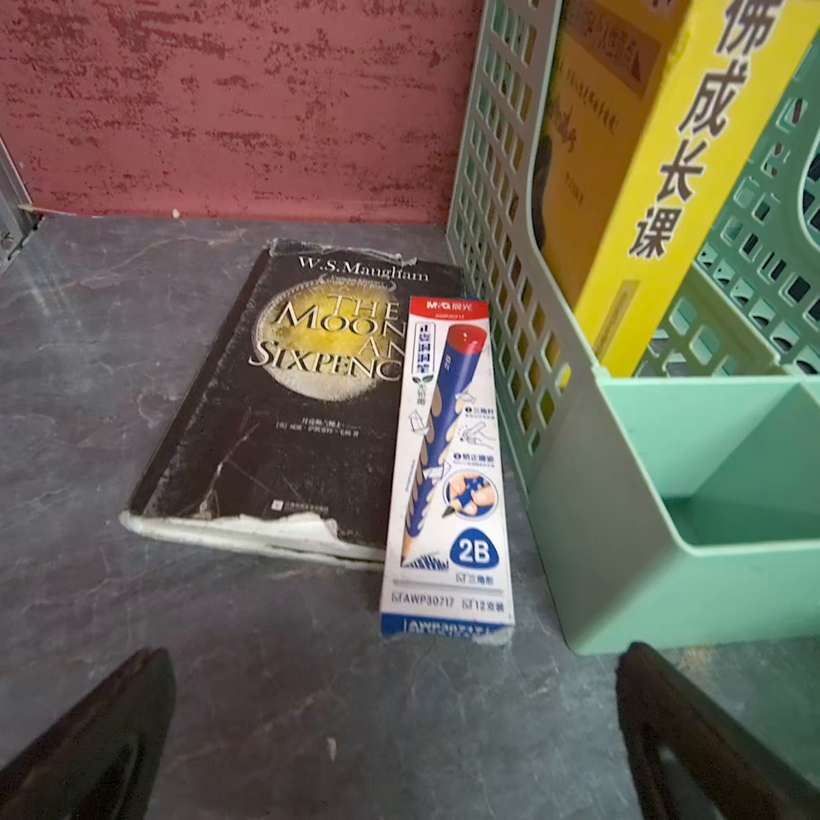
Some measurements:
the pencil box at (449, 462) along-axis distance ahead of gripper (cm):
11
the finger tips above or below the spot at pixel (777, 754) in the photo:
above
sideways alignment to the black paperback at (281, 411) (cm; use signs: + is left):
+6
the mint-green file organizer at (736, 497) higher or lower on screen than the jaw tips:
higher
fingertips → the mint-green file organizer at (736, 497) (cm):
18
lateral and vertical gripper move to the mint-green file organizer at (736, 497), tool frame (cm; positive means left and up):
[-15, -4]
